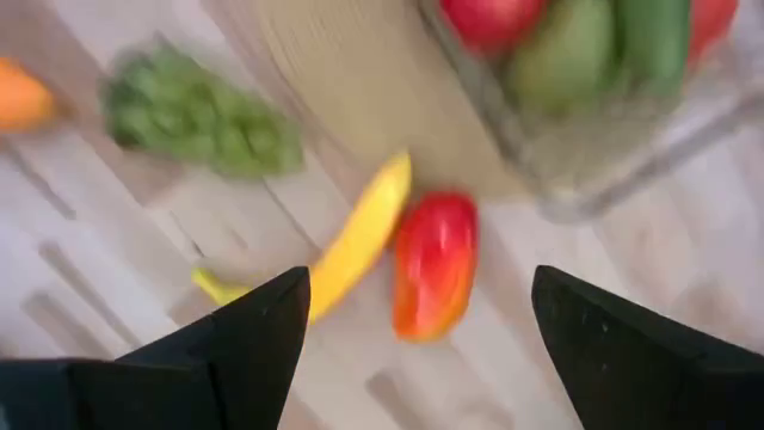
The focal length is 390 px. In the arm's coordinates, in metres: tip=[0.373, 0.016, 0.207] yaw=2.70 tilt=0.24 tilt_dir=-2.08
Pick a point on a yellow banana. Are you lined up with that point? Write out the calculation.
Yellow banana: at (353, 243)
Going straight down, the gripper lands at: (395, 213)
Offset right in the image ≈ -0.030 m
Offset up in the image ≈ -0.022 m
Image right, in the arm's axes = (cos(yaw), sin(yaw)) = (cos(2.70), sin(2.70)) = (-0.904, 0.427)
Image up, in the arm's axes = (-sin(yaw), cos(yaw)) = (-0.427, -0.904)
Move = offset right × image right + offset up × image up = -0.030 × (-0.904, 0.427) + (-0.022) × (-0.427, -0.904) = (0.037, 0.007) m
Goal = tip + move = (0.373, 0.016) + (0.037, 0.007) = (0.410, 0.023) m
Distance to move = √(0.037² + 0.007²) = 0.038 m
Lined up (within 0.02 m)? 0.038 ≥ 0.02, so no
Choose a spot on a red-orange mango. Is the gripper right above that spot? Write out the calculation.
Red-orange mango: at (435, 263)
Going straight down, the gripper lands at: (395, 213)
Offset right in the image ≈ 0.028 m
Offset up in the image ≈ -0.033 m
Image right, in the arm's axes = (cos(yaw), sin(yaw)) = (cos(2.70), sin(2.70)) = (-0.904, 0.427)
Image up, in the arm's axes = (-sin(yaw), cos(yaw)) = (-0.427, -0.904)
Move = offset right × image right + offset up × image up = 0.028 × (-0.904, 0.427) + (-0.033) × (-0.427, -0.904) = (-0.011, 0.042) m
Goal = tip + move = (0.373, 0.016) + (-0.011, 0.042) = (0.362, 0.058) m
Distance to move = √((-0.011)² + 0.042²) = 0.043 m
Lined up (within 0.02 m)? 0.043 ≥ 0.02, so no
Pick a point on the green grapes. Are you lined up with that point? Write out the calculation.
Green grapes: at (196, 116)
Going straight down, the gripper lands at: (395, 213)
Offset right in the image ≈ -0.140 m
Offset up in the image ≈ 0.069 m
Image right, in the arm's axes = (cos(yaw), sin(yaw)) = (cos(2.70), sin(2.70)) = (-0.904, 0.427)
Image up, in the arm's axes = (-sin(yaw), cos(yaw)) = (-0.427, -0.904)
Move = offset right × image right + offset up × image up = -0.140 × (-0.904, 0.427) + 0.069 × (-0.427, -0.904) = (0.097, -0.122) m
Goal = tip + move = (0.373, 0.016) + (0.097, -0.122) = (0.470, -0.106) m
Distance to move = √(0.097² + (-0.122)²) = 0.156 m
Lined up (within 0.02 m)? 0.156 ≥ 0.02, so no
